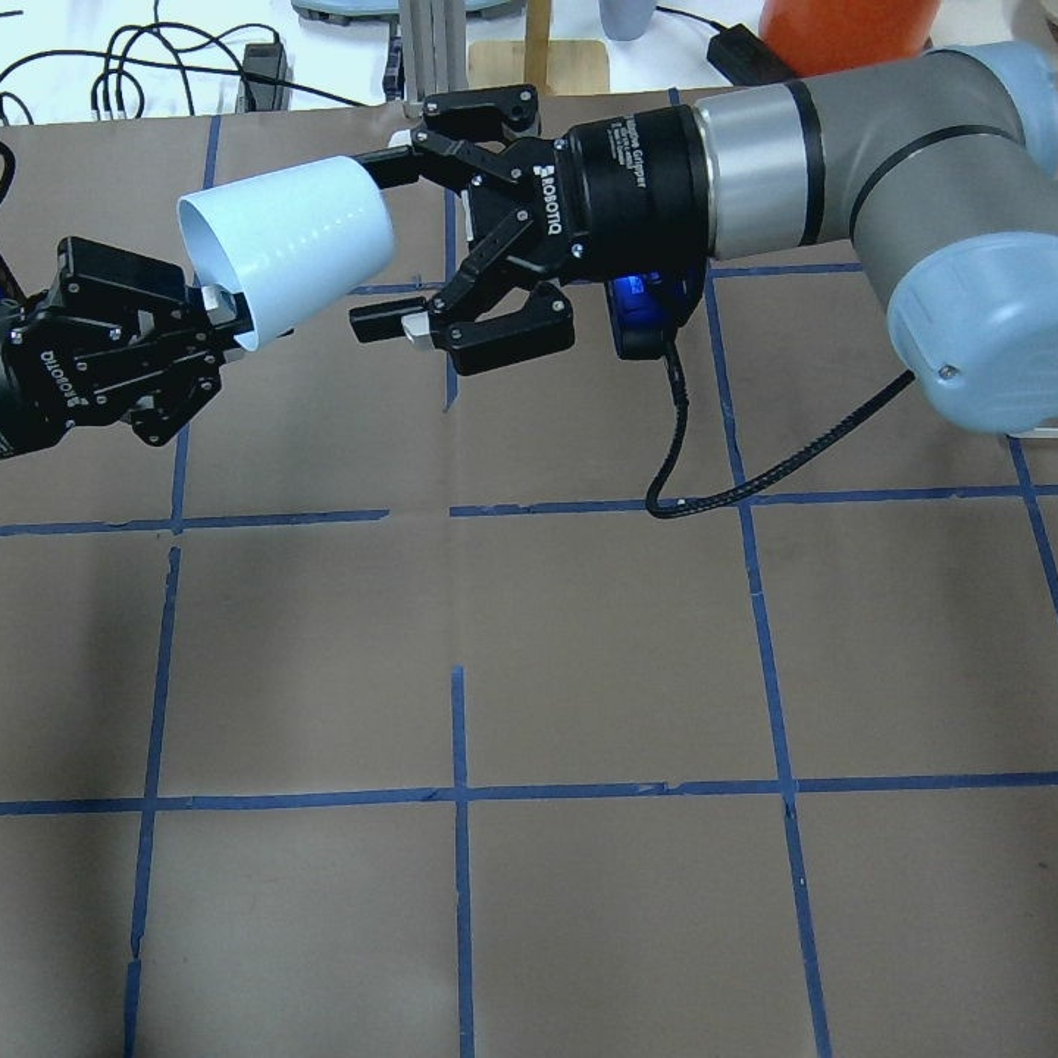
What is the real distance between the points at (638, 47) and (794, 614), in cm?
73.6
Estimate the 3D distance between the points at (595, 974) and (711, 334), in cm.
55.9
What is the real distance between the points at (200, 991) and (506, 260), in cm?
56.4
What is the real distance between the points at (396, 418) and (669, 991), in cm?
51.1
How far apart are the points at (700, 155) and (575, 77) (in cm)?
79.1
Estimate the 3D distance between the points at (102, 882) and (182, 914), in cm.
6.8
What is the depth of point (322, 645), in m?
0.837
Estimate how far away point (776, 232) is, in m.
0.472
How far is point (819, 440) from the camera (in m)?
0.880
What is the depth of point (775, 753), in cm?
78.7
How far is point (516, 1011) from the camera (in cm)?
71.8
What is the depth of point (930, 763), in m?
0.775
